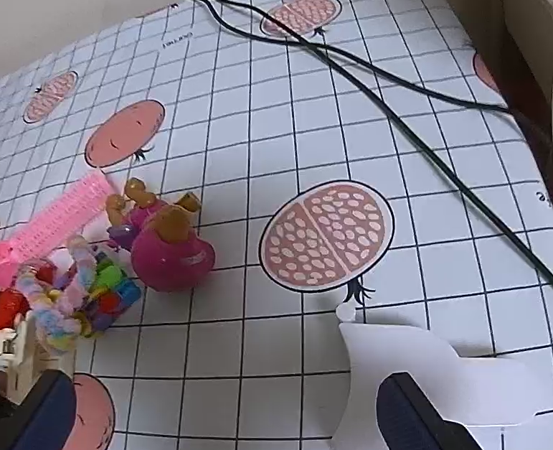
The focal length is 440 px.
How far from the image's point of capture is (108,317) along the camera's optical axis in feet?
0.695

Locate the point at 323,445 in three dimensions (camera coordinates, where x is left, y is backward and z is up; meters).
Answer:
(-0.022, -0.169, -0.092)

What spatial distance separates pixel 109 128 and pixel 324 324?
23.4cm

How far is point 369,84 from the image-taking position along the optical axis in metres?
0.276

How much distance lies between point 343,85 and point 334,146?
0.177ft

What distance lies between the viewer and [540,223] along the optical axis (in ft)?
0.642

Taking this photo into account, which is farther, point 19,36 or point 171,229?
point 19,36

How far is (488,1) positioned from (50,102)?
1.609 ft

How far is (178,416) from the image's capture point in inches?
7.52

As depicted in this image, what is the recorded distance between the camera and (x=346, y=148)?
25.2 cm

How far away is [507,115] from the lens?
0.235 meters

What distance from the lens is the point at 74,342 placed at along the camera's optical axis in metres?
0.188

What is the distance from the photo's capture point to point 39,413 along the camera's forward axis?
0.082 metres

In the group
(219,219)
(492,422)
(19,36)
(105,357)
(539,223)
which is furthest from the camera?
(19,36)

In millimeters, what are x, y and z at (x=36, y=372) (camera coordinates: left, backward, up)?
(122, -193, -75)

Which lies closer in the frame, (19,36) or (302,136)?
(302,136)

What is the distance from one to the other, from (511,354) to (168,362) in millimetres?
164

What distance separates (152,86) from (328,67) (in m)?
0.145

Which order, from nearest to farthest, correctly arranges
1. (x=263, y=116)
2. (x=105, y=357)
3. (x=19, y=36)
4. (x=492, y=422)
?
(x=492, y=422) → (x=105, y=357) → (x=263, y=116) → (x=19, y=36)

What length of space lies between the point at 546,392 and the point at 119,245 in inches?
8.96

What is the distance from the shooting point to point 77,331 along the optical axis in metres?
0.189

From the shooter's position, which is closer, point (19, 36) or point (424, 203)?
point (424, 203)

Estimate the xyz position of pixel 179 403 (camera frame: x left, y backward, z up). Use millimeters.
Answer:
(45, -195, -85)
